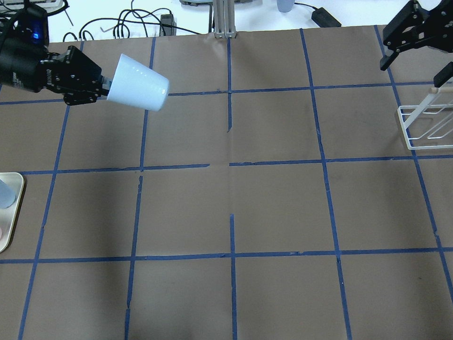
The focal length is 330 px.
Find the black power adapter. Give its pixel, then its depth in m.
(322, 18), 1.155 m
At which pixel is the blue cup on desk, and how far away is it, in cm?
(283, 5), 118.7 cm
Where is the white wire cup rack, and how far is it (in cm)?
(448, 123), 88.1 cm
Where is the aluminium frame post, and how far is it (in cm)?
(224, 22), 100.8 cm
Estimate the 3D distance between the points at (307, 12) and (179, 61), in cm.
52.8
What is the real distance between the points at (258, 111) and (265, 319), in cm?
54.4
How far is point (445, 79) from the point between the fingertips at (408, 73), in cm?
5.0
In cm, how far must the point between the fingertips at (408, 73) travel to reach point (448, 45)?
7.4
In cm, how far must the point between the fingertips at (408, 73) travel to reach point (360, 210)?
38.8
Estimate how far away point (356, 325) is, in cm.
71.3
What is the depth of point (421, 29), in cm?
46.4
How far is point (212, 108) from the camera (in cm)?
96.1
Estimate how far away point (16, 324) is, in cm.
74.7
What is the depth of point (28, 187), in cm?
88.9
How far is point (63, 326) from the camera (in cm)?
74.3
